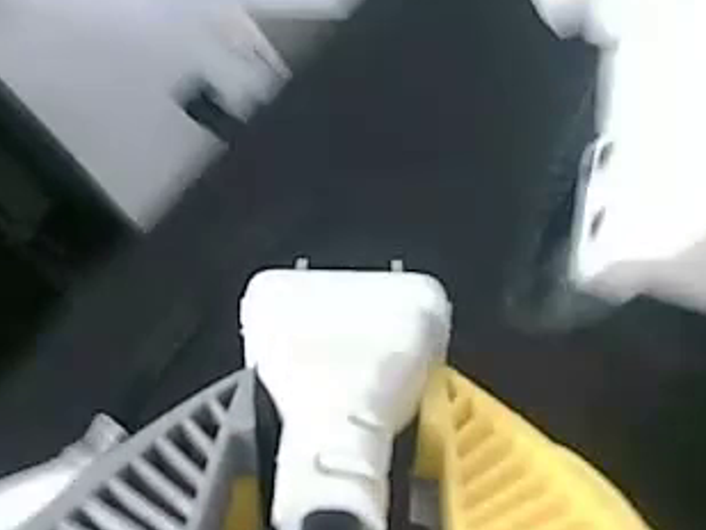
| the white plug at (x=339, y=348) distance from the point at (x=414, y=419) | 1.2 cm. |
| estimated depth of the point at (x=618, y=455) | 29.1 cm. |
| depth order the point at (x=339, y=362) vs the point at (x=695, y=371) - farther | The point at (x=695, y=371). |
| the point at (x=321, y=238) or the white plug at (x=339, y=348) in front | The white plug at (x=339, y=348). |
| distance camera to the point at (x=78, y=426) | 42.1 cm. |
| viewer distance to the point at (x=414, y=419) | 12.3 cm. |
| est. distance the point at (x=321, y=238) to the point at (x=78, y=426) | 12.3 cm. |
